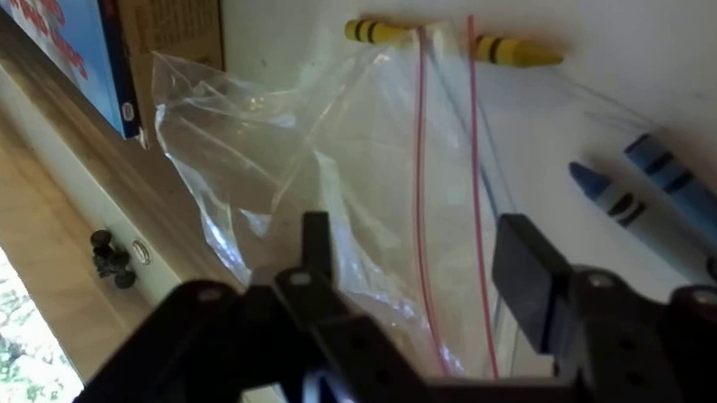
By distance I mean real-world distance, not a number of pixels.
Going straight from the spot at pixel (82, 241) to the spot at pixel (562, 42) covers 0.365 m.
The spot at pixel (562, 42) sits 0.170 m from the camera.
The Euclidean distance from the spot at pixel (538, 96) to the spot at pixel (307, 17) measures 0.108 m.
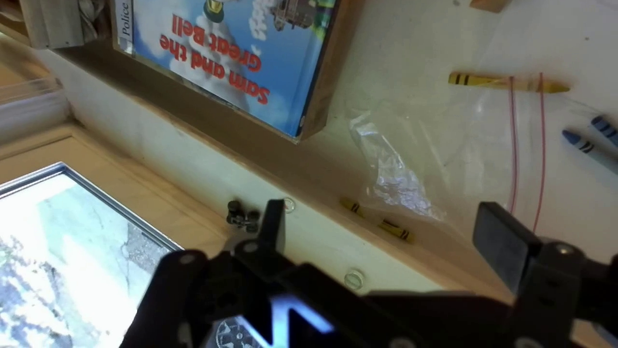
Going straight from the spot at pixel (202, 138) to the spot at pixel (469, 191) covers 0.271 m.
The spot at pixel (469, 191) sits 0.333 m from the camera.
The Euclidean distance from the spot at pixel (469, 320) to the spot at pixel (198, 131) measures 0.346 m.
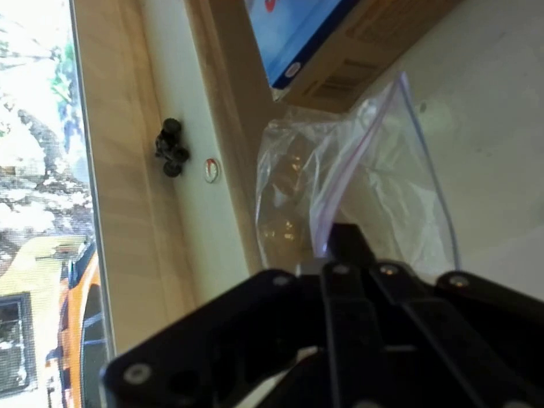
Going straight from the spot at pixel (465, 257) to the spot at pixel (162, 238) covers 0.205 m.
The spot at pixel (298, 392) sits 0.083 m from the camera.
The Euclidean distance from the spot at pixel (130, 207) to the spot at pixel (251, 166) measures 0.103 m.
